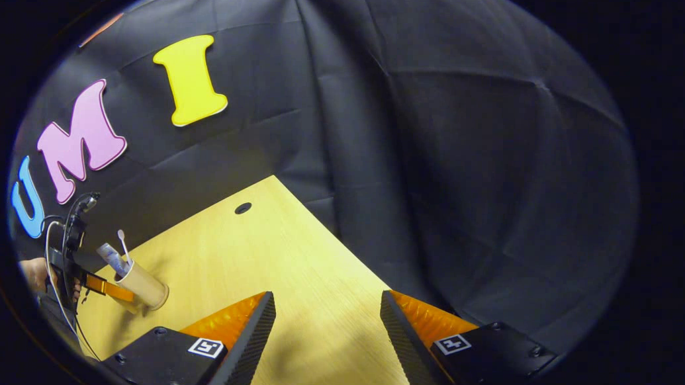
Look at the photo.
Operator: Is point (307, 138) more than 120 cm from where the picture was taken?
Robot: no
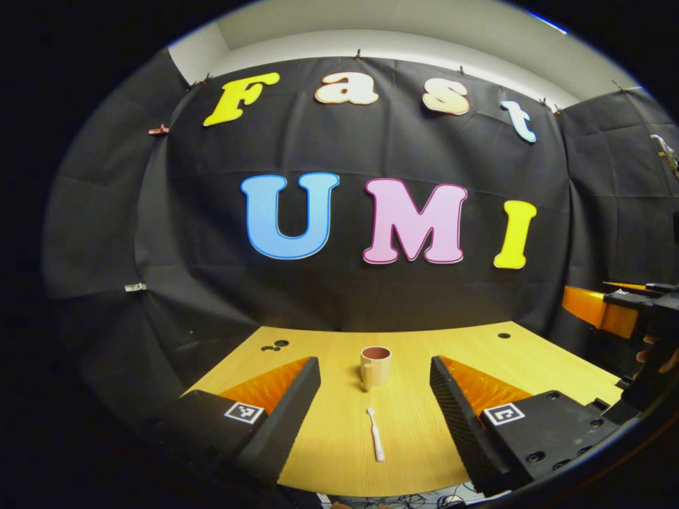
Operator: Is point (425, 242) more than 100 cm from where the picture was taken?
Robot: no
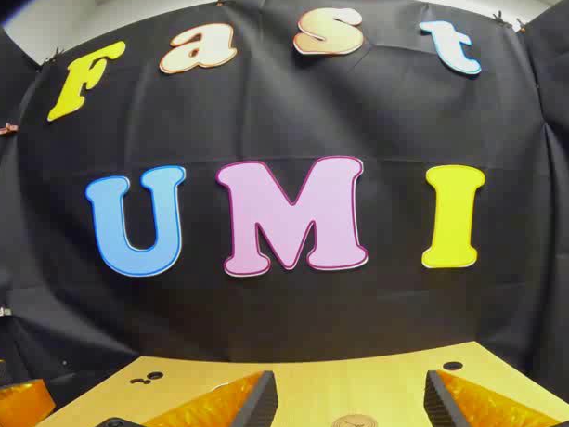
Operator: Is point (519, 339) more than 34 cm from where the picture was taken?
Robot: yes
